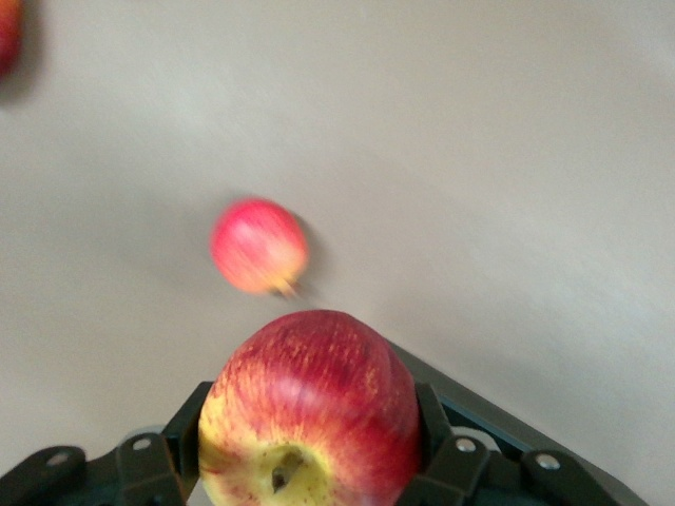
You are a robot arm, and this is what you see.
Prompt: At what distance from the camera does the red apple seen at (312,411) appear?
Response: 11.2 centimetres

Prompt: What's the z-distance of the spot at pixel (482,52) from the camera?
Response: 35.4 centimetres

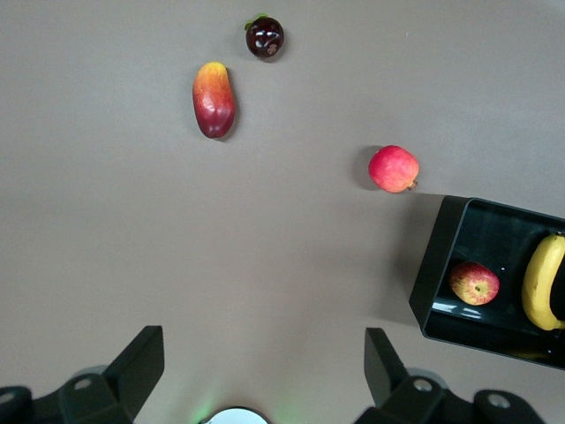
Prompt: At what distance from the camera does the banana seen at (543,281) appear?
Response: 60.2 centimetres

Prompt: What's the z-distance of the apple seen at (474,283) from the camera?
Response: 58.4 centimetres

